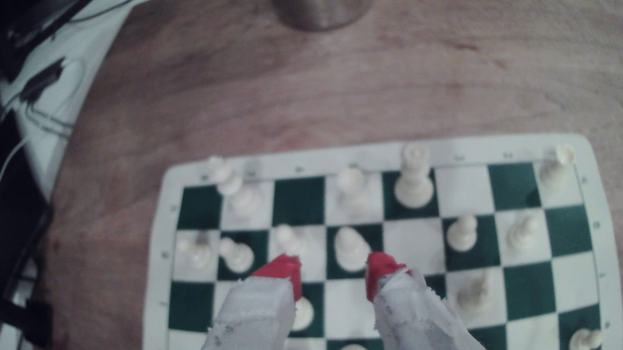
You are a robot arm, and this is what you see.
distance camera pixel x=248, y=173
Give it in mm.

296 millimetres

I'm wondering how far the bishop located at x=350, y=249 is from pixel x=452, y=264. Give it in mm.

67 millimetres

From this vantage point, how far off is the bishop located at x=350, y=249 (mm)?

223 millimetres

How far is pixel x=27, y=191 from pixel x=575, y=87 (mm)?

549 millimetres

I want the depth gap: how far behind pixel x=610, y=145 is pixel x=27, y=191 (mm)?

91 millimetres

